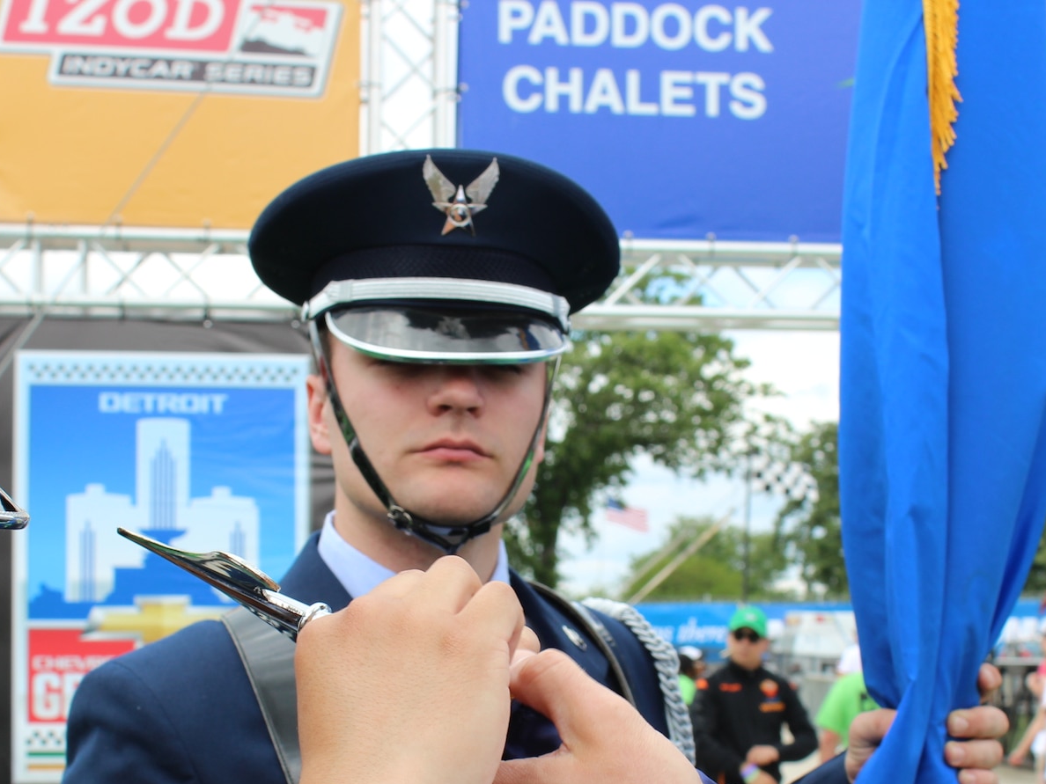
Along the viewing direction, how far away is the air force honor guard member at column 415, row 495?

1022 millimetres.

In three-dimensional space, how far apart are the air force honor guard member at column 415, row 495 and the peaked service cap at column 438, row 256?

179 millimetres.

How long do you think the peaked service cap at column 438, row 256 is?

262 millimetres.

